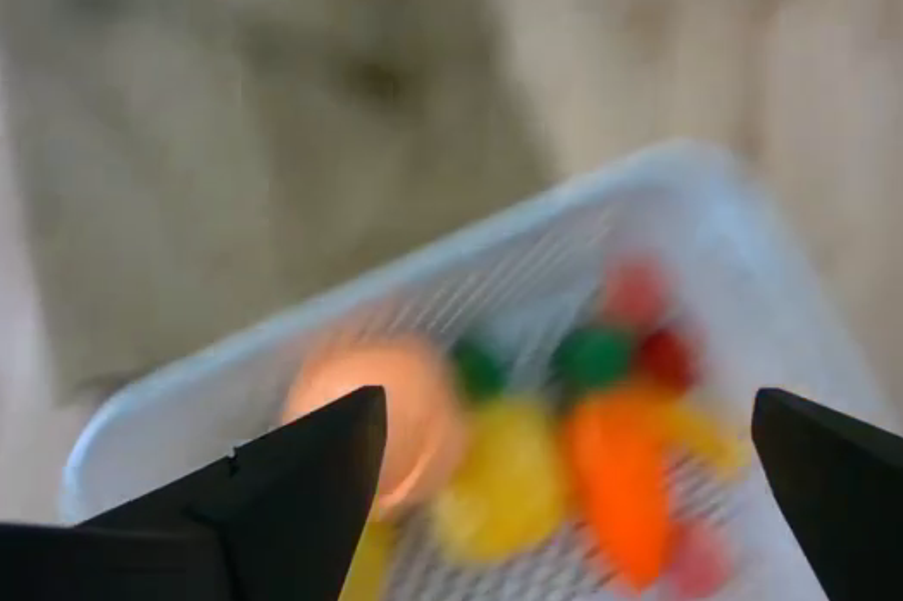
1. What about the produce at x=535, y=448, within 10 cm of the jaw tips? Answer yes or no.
yes
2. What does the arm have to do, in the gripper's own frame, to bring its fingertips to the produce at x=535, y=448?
0.6 cm to the left / 5.1 cm down / 6.3 cm forward
